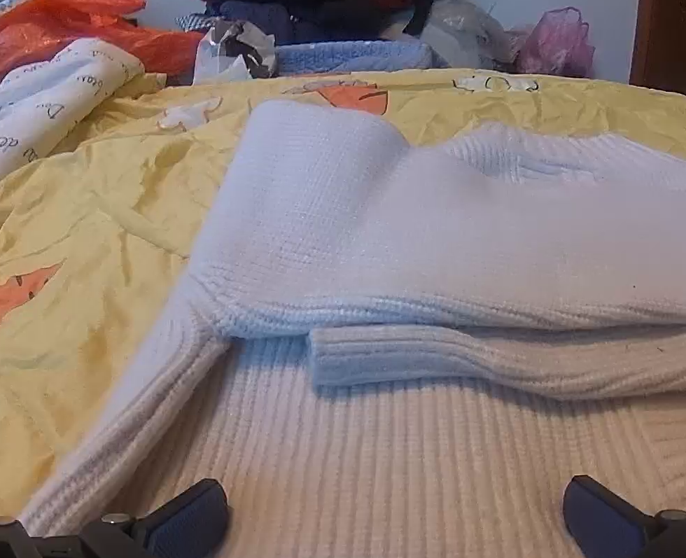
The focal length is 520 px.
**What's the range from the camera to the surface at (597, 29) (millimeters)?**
About 1912 millimeters

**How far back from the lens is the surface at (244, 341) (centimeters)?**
About 19.5 centimeters

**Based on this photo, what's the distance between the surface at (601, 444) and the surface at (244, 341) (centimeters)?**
About 13.2 centimeters

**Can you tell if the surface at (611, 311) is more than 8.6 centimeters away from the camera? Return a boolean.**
True

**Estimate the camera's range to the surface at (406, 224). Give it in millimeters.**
About 230 millimeters

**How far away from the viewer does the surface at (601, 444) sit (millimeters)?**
About 145 millimeters

